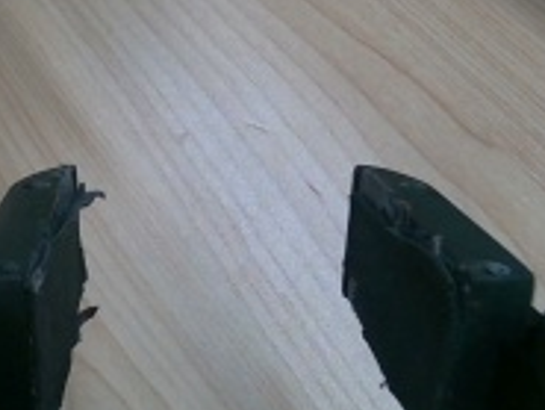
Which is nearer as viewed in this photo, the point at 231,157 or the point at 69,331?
the point at 69,331

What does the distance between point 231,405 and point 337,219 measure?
0.057 metres

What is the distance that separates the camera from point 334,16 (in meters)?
0.208

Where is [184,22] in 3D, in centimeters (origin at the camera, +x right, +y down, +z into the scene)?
(-2.9, -6.0, 20.6)

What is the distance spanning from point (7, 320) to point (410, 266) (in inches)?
1.98

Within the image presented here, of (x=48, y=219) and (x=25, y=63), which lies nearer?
(x=48, y=219)

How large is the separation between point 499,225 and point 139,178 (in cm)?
9.8

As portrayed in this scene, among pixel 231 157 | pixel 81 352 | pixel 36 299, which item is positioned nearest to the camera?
pixel 36 299

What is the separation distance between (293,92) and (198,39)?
0.118 feet

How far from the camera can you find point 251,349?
0.543ft

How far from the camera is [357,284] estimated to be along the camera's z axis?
10.7 cm

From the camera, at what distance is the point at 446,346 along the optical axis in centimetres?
7.9

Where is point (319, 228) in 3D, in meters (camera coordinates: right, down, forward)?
(0.012, 0.006, 0.179)

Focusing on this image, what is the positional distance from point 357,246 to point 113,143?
0.105 m

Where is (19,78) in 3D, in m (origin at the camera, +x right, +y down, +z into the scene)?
(-0.082, -0.041, 0.196)

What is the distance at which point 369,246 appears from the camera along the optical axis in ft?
0.326

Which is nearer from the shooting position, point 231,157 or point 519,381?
point 519,381

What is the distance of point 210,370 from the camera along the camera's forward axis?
0.163 meters

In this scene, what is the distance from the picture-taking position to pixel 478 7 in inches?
8.28

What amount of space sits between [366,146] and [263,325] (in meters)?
0.060

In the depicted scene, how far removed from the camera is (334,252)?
0.579ft

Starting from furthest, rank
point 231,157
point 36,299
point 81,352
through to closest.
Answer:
1. point 231,157
2. point 81,352
3. point 36,299

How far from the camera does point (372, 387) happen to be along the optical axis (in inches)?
6.43
